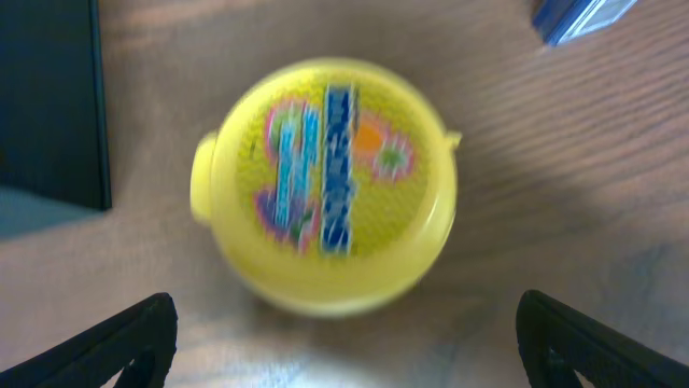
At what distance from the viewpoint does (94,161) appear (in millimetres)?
166

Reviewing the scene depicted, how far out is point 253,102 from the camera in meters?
0.074

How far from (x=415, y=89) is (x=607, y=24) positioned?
0.102 metres

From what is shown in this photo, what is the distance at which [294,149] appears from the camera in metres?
0.069

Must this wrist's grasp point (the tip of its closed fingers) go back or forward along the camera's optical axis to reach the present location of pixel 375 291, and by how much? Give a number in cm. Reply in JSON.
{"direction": "back", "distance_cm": 2.5}

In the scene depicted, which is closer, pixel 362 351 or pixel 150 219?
pixel 362 351

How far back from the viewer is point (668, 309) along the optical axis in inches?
5.55

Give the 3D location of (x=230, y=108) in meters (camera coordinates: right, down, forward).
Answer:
(-0.056, -0.043, 0.178)

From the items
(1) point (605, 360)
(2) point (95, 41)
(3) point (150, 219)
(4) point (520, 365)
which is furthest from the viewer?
(2) point (95, 41)

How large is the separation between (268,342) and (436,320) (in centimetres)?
7.2

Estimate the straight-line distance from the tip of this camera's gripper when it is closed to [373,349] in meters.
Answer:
0.060

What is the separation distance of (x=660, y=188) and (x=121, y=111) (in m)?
0.262

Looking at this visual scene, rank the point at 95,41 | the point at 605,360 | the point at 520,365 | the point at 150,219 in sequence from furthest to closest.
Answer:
the point at 95,41
the point at 150,219
the point at 520,365
the point at 605,360

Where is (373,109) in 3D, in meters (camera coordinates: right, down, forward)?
(0.006, -0.017, 0.071)

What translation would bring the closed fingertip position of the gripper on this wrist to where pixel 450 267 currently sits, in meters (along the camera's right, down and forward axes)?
(0.047, -0.002, 0.056)

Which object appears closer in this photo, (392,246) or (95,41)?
(392,246)

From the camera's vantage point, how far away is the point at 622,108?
0.164 metres

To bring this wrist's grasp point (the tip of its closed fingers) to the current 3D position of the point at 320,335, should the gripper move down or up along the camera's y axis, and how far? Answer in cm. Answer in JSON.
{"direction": "down", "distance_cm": 2.6}

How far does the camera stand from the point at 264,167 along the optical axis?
2.72 inches

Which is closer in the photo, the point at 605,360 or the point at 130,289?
the point at 605,360

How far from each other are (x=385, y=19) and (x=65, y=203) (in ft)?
0.567

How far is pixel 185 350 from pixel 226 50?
150mm

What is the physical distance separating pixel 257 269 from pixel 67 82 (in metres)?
0.162

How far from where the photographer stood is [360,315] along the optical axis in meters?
0.148

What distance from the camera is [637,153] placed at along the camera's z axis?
15.8 centimetres

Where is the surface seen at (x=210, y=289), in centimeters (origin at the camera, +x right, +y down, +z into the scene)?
(-5.8, 4.3, 15.5)

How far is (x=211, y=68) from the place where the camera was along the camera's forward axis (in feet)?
0.606
